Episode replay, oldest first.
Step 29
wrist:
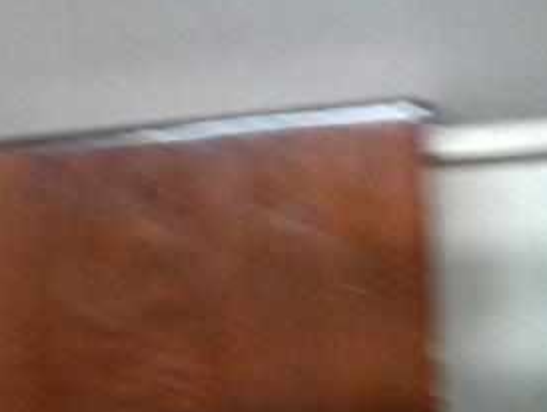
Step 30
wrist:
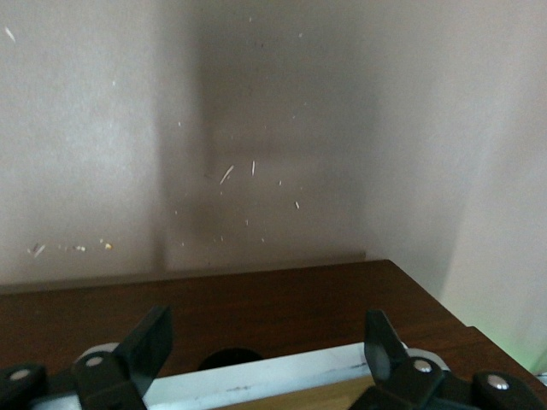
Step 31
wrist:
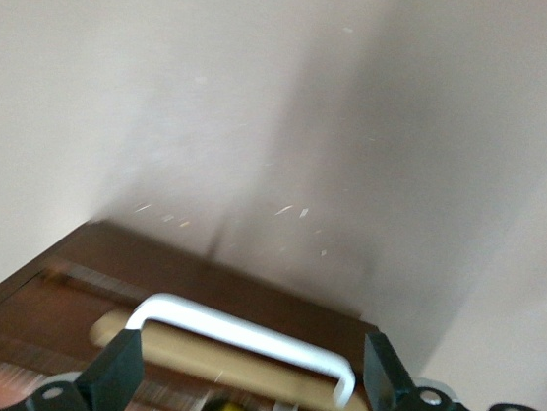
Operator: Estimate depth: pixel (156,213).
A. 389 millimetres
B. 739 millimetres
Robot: A.
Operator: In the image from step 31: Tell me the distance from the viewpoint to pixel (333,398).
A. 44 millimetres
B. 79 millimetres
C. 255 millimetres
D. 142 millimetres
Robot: C.
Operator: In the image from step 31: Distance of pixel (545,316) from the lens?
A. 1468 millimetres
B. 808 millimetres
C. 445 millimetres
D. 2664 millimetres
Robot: C.
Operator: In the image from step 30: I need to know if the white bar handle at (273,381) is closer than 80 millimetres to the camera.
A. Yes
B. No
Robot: B.
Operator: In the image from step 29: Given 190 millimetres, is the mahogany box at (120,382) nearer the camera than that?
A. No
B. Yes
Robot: A.
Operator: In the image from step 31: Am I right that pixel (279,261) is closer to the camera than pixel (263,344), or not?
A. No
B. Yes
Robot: A.
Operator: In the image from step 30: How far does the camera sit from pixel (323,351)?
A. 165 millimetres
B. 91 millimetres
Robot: A.
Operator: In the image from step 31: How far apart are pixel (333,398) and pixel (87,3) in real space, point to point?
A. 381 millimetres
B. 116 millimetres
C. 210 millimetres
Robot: A.
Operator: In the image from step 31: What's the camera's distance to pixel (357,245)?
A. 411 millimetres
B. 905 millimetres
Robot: A.
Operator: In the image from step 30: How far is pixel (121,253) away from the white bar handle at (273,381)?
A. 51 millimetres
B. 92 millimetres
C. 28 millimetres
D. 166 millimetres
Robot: D.
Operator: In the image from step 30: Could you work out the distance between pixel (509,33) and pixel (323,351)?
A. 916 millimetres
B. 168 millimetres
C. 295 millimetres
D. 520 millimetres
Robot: C.
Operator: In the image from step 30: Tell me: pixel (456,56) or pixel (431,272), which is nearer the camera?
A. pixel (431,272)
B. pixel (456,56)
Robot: B.
